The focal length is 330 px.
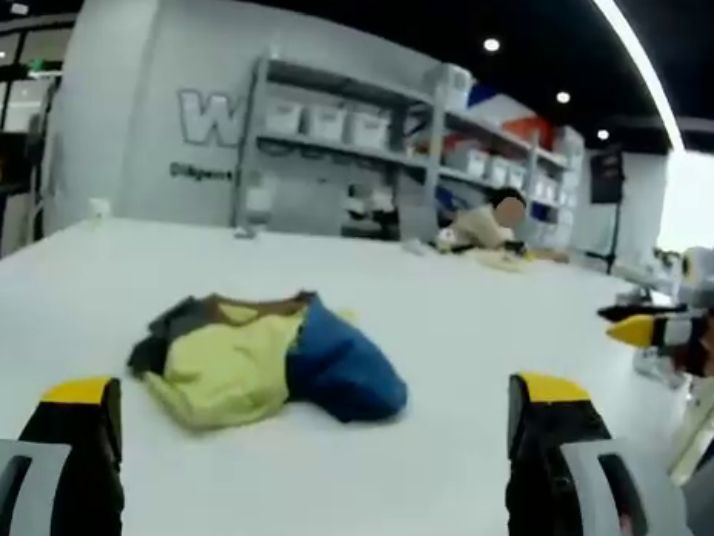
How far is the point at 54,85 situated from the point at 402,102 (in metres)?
2.972

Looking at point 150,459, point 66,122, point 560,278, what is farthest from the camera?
point 66,122

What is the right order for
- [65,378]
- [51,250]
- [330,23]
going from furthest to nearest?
[330,23] > [51,250] > [65,378]

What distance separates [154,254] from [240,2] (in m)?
2.844

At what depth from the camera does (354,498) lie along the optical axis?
183 mm

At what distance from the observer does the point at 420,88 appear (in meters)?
2.983

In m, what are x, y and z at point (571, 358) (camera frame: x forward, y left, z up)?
(0.446, -0.361, -0.157)

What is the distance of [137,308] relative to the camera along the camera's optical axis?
0.366 m

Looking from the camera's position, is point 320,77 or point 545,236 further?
point 545,236

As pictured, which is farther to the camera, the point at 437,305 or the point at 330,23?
the point at 330,23

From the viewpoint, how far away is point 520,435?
0.083m

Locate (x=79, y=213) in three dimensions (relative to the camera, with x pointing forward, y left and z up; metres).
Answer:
(1.803, 2.099, 0.365)

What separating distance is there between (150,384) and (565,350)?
0.597 meters

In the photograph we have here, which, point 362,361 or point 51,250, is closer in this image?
point 362,361

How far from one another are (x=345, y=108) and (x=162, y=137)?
1695 millimetres

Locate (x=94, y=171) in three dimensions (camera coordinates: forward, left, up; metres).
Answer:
(1.787, 1.948, 0.682)

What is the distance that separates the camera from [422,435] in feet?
0.857

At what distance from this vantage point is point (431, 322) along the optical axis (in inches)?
21.37

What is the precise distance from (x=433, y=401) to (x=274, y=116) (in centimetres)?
220.3

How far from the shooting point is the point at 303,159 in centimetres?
278.9

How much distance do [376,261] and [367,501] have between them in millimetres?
791

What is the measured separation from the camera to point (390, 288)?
705 millimetres

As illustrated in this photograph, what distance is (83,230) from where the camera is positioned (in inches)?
25.69
